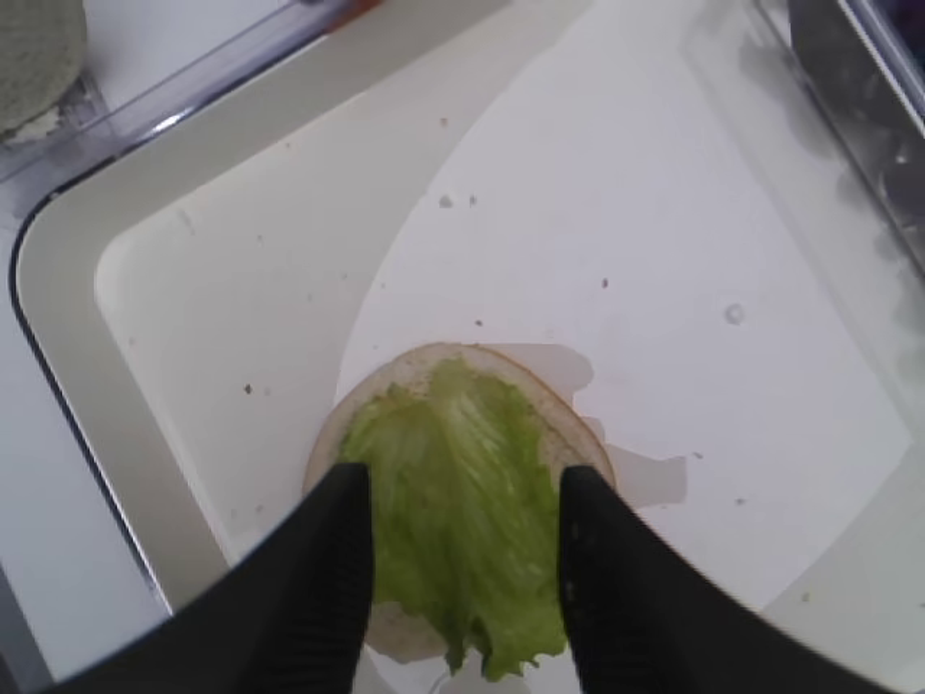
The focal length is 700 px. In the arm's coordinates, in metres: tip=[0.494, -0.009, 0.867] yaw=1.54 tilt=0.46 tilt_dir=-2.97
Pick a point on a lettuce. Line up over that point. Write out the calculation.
Lettuce: pixel (460, 538)
Spot straight below the gripper: (486, 437)
Offset right in the picture: about -0.006 m
Offset up in the picture: about -0.025 m
Picture right, in the arm's axes = (cos(yaw), sin(yaw)) = (cos(1.54), sin(1.54)) = (0.031, 1.000)
Picture up, in the arm's axes = (-sin(yaw), cos(yaw)) = (-1.000, 0.031)
Move = offset right * picture right + offset up * picture up = -0.006 * (0.031, 1.000) + (-0.025) * (-1.000, 0.031) = (0.025, -0.007) m
Goal = tip + move = (0.494, -0.009) + (0.025, -0.007) = (0.519, -0.016) m
Length of the move = sqrt(0.025^2 + (-0.007)^2) = 0.026 m
Lined up before the move (within 0.02 m)? 0.026 >= 0.02, so no
